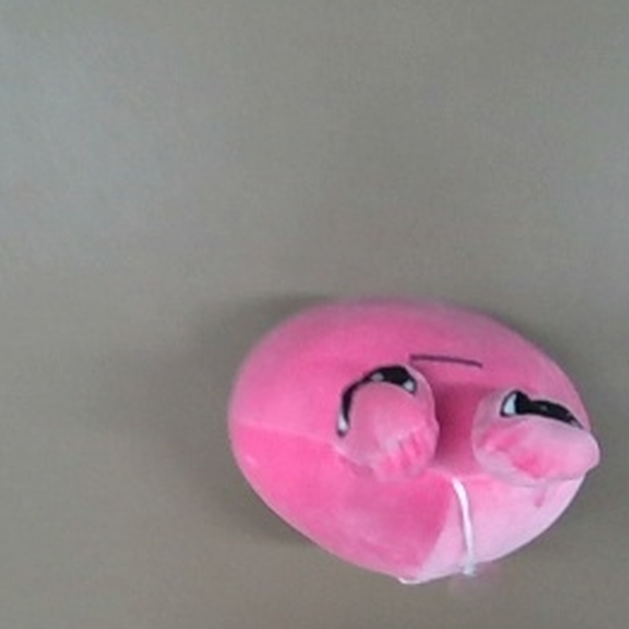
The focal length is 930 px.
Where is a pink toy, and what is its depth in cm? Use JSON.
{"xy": [409, 433], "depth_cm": 38.7}
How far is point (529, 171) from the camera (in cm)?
55.4
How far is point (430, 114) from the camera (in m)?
0.544
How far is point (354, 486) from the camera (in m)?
0.448
